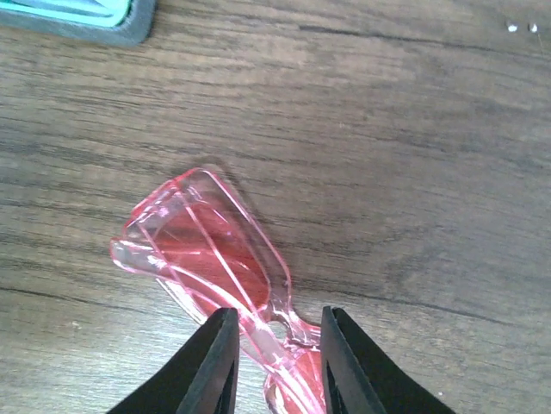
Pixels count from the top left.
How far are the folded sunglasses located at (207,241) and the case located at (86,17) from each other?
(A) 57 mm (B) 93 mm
B
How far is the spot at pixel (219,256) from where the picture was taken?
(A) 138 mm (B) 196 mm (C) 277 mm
A
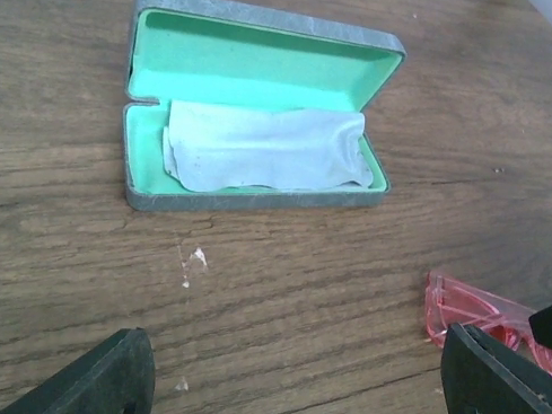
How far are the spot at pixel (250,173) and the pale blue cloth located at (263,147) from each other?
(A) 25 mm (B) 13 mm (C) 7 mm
A
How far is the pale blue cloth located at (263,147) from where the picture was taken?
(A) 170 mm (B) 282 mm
B
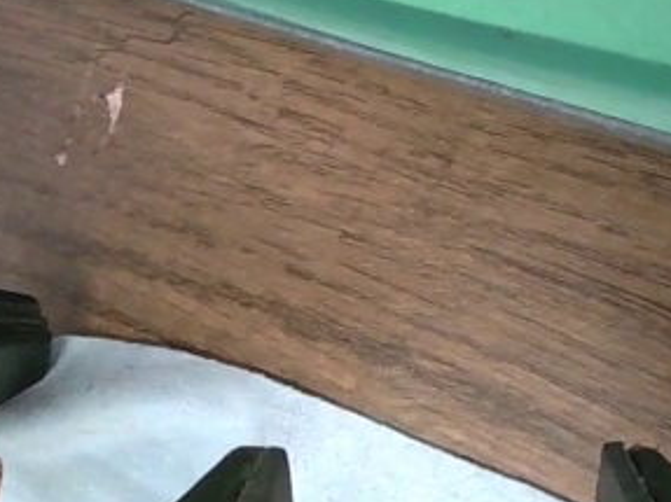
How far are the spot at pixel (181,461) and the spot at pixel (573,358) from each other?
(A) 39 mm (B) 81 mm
B
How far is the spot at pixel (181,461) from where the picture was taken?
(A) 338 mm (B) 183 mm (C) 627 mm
B
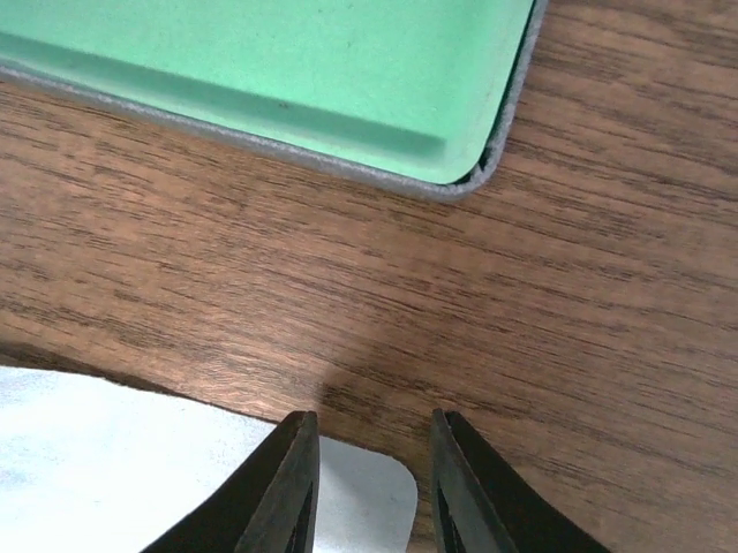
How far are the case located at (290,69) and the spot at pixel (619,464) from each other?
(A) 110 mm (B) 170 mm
A
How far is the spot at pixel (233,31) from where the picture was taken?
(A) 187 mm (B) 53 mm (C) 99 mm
C
